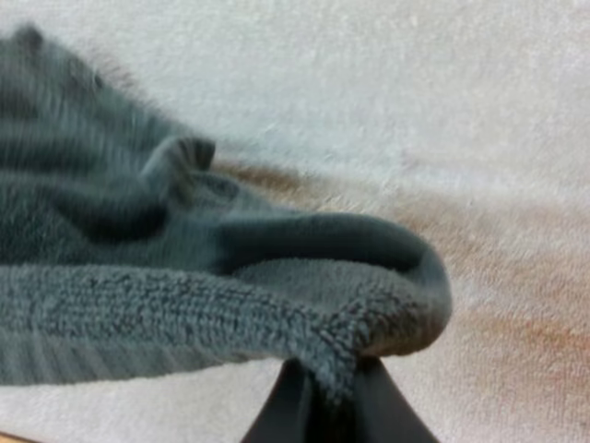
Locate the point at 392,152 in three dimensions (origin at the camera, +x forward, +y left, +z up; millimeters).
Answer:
(325, -52, 45)

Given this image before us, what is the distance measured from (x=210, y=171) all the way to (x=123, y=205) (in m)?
0.055

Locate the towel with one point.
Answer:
(138,294)

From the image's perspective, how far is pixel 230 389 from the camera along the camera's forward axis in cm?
33.2

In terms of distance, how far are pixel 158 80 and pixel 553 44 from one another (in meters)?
0.235

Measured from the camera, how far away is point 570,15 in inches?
11.89

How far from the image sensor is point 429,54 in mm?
324

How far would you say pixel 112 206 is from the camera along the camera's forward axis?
319 millimetres

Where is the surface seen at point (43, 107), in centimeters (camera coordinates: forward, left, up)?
(34.7, 15.8, 7.5)

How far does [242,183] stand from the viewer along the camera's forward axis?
0.339 metres

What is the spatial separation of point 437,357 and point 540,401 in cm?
5.6

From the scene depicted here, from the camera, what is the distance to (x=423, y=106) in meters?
0.325

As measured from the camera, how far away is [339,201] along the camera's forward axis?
330 mm

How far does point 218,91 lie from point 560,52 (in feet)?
0.650

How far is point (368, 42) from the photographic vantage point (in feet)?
1.097
